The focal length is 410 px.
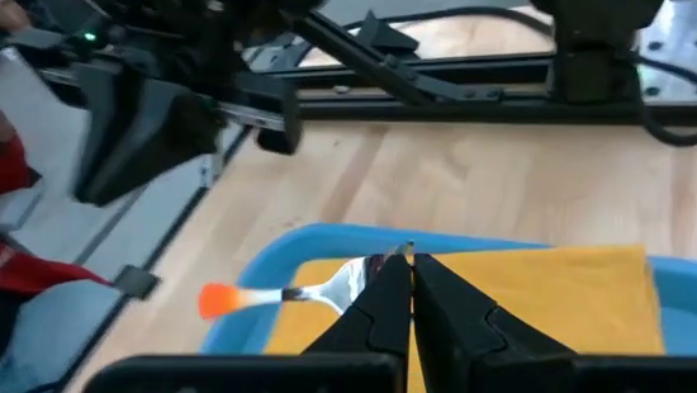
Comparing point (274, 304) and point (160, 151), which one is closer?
point (160, 151)

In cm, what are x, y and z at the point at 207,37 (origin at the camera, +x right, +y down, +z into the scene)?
(-8.5, -9.6, 25.0)

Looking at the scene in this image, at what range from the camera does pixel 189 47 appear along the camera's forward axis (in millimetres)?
247

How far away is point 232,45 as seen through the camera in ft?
0.89

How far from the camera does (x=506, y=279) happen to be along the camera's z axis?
0.25 m

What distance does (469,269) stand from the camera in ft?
0.86

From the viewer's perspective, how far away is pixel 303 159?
1.411ft

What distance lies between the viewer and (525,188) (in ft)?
1.00

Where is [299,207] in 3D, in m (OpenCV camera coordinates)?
(-0.045, 0.010, 0.387)

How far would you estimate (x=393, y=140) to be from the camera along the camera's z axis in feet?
1.29

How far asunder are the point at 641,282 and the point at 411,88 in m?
0.23

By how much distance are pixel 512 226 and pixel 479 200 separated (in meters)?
0.04

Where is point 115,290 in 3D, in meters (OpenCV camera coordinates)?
(-0.231, 0.094, 0.414)

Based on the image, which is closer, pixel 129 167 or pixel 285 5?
pixel 129 167

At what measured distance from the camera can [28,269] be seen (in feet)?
2.75

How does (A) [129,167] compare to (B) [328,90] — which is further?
(B) [328,90]

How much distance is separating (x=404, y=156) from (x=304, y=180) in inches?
4.06

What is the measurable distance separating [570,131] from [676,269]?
142 mm

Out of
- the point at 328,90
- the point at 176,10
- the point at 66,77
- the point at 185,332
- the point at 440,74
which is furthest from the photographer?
the point at 328,90

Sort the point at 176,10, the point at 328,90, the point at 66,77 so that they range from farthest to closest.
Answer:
the point at 328,90 > the point at 66,77 > the point at 176,10

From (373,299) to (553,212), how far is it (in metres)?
0.25

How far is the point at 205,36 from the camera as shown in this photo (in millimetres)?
250

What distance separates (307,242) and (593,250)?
0.668ft
